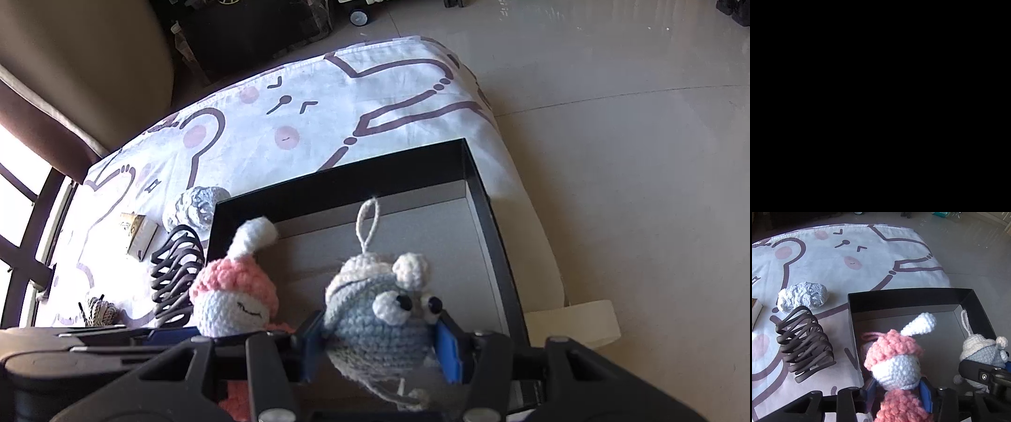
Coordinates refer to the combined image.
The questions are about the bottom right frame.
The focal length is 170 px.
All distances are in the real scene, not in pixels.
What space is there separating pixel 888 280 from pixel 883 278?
0.011m

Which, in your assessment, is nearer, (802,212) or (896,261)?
(896,261)

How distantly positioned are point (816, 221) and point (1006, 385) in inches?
36.61

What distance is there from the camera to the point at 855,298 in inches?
8.24

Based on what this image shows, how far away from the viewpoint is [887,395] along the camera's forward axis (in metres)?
0.120

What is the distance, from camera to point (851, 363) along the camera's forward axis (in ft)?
0.741

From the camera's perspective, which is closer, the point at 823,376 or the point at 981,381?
the point at 981,381

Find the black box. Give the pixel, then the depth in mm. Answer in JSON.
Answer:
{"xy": [909, 299], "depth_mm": 241}

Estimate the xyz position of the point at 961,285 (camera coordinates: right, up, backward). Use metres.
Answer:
(0.315, 0.136, -0.618)

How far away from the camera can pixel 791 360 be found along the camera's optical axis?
0.175m

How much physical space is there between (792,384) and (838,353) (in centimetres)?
8.2

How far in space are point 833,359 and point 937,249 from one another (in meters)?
0.721

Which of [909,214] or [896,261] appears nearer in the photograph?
[896,261]

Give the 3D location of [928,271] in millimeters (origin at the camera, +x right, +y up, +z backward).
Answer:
(100, 102, -353)

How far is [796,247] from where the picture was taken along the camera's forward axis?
13.39 inches

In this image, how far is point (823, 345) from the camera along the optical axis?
7.48 inches

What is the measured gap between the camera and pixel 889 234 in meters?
0.405

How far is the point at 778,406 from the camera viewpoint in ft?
0.582
